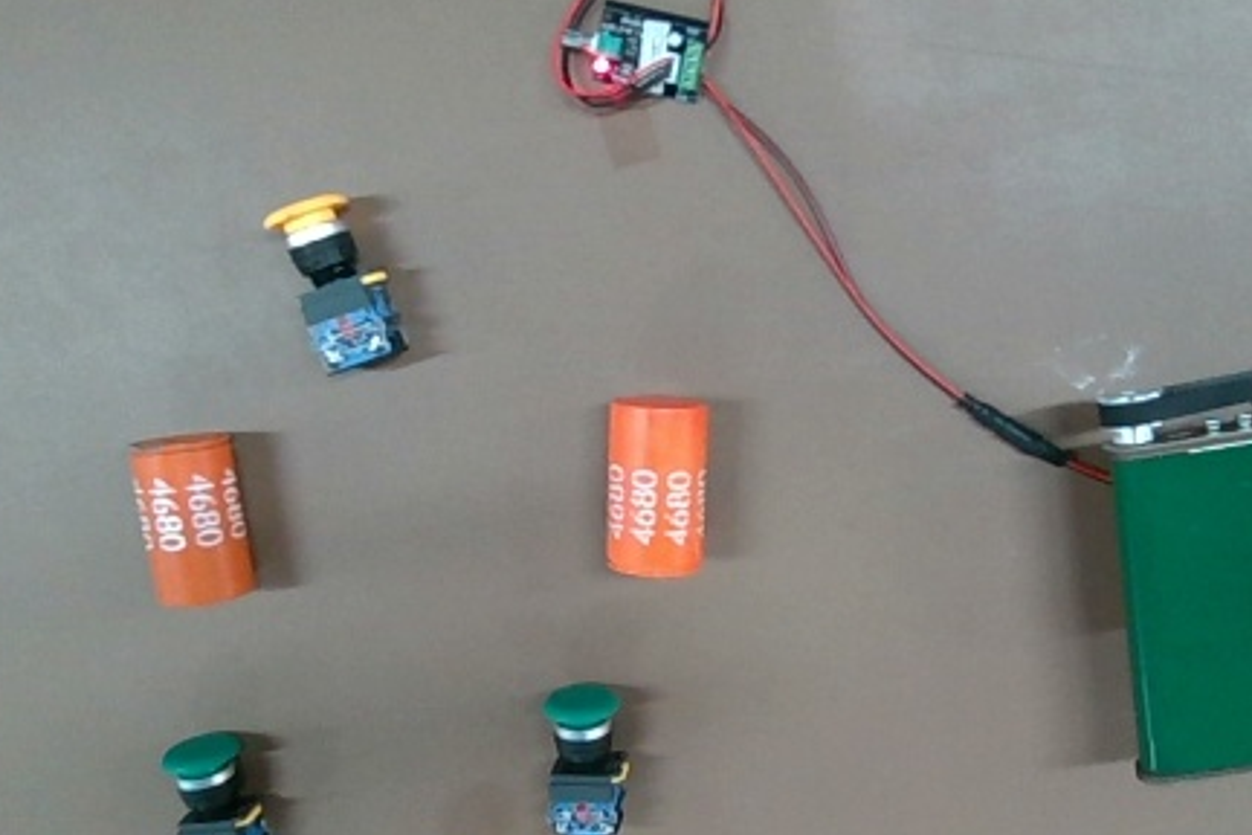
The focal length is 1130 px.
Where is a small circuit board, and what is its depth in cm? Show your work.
Position in the image: (650, 44)
Edge pixels: (594, 39), (702, 63)
Apparent size = √((702 - 594)² + (63 - 39)²) = 111 px
Real size ≈ 5.0 cm
Depth = focal length × real size / apparent size = 1130 × 5.0 / 111 = 50.9 cm
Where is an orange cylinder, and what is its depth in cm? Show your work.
Position in the image: (186, 491)
Edge pixels: (178, 437), (208, 605)
Apparent size = √((208 - 178)² + (605 - 437)²) = 171 px
Real size ≈ 8.2 cm
Depth = focal length × real size / apparent size = 1130 × 8.2 / 171 = 54.2 cm
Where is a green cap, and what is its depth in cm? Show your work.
Position in the image: (586, 703)
Edge pixels: (546, 705), (618, 705)
Apparent size = 618 - 546 = 72 px
Real size ≈ 3.7 cm
Depth = focal length × real size / apparent size = 1130 × 3.7 / 72 = 58.1 cm
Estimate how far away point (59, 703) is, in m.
0.61
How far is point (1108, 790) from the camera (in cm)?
59.1
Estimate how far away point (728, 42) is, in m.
0.51
